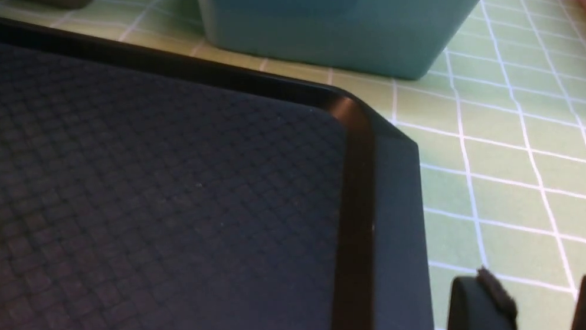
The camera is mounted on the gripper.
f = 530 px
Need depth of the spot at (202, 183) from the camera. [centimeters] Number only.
29.2
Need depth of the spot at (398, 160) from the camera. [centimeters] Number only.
29.7
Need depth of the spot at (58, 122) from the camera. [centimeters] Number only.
31.3
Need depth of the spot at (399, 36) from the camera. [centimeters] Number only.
37.4
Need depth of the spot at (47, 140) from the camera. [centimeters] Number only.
30.1
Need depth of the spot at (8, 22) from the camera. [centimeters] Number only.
35.7
